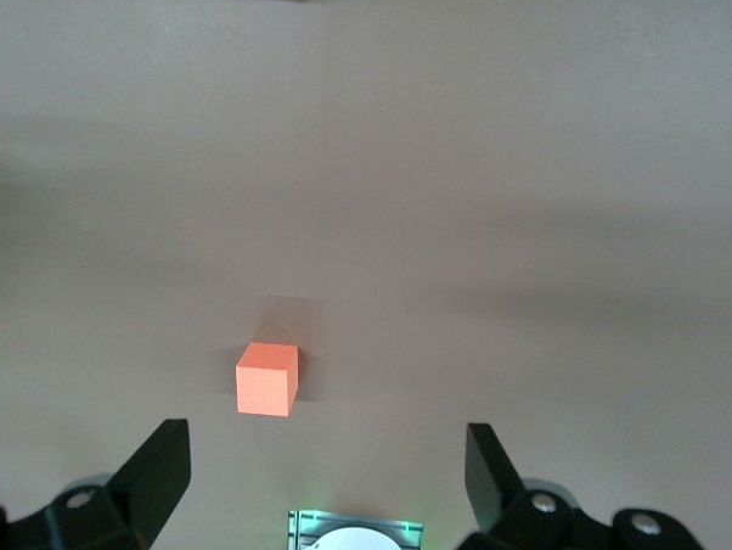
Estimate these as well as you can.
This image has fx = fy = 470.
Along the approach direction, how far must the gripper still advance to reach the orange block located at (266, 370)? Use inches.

14.4

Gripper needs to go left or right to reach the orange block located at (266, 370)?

left

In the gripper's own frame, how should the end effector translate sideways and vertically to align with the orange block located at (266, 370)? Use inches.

left: 3.8 and down: 4.3

